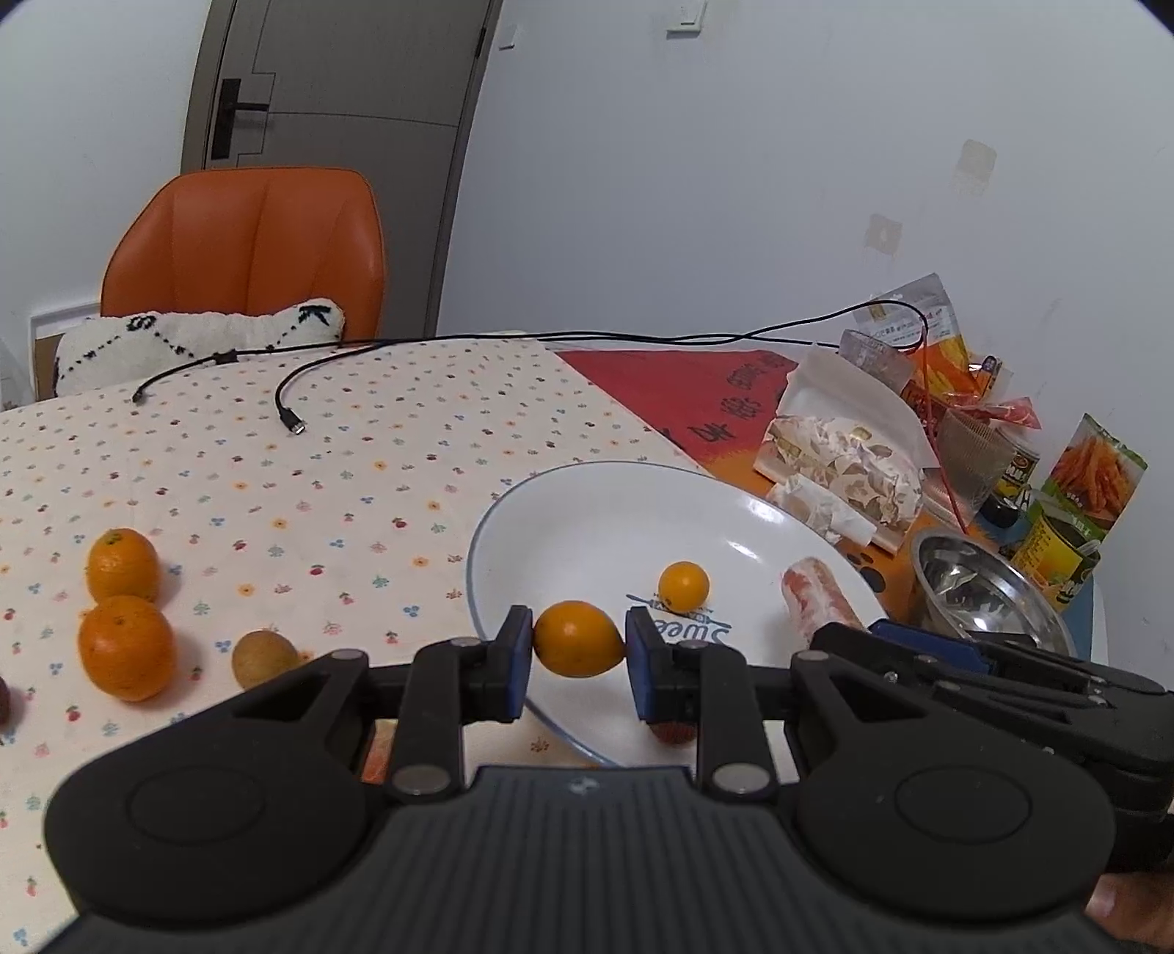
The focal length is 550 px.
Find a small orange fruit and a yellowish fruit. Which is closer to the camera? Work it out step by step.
Small orange fruit: at (577, 637), depth: about 14.7 cm
Yellowish fruit: at (682, 588), depth: about 26.1 cm
Comparison: 14.7 < 26.1
Answer: small orange fruit
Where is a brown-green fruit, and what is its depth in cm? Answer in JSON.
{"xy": [263, 654], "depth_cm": 17.2}
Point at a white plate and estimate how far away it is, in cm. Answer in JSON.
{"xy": [593, 531], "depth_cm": 29.2}
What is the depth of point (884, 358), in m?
0.43
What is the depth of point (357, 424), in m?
0.36
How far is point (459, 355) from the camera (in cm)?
50.1
